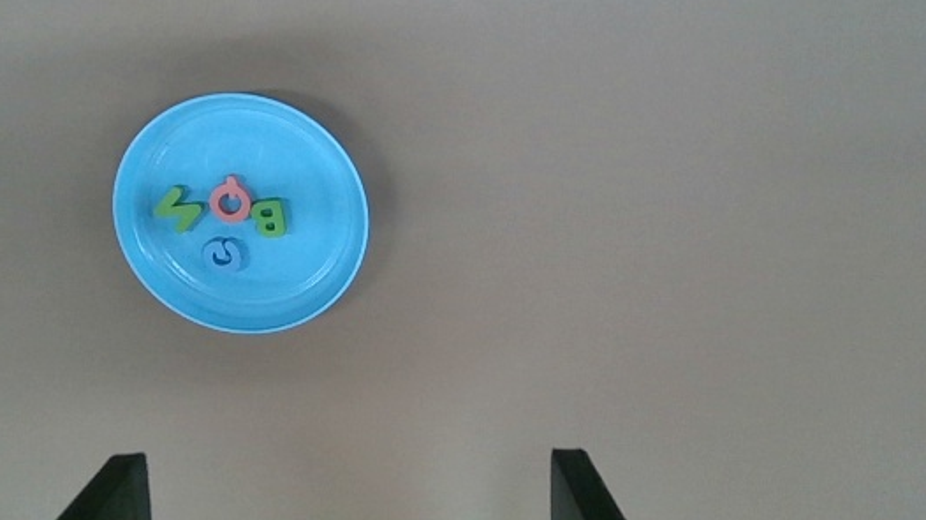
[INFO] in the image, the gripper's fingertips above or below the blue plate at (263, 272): below
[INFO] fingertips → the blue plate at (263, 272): 41.3 cm
